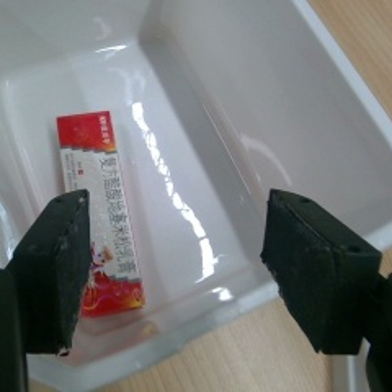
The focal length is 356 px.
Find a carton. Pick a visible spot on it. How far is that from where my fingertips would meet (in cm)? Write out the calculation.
Where the fingertips would meet: at (176, 216), depth: about 11.2 cm
Carton: at (100, 212), depth: about 23.6 cm
Ahead = object depth - fingertip depth = 23.6 - 11.2 = 12.4 cm
Right of the fingertips: about -4.0 cm
Down from the fingertips: about 0.5 cm
Total distance = sqrt(ahead^2 + right^2 + down^2) = sqrt(12.4^2 + (-4.0)^2 + 0.5^2) = 13.0 cm
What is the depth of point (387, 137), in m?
0.156
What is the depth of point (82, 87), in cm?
29.7
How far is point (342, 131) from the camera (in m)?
0.181
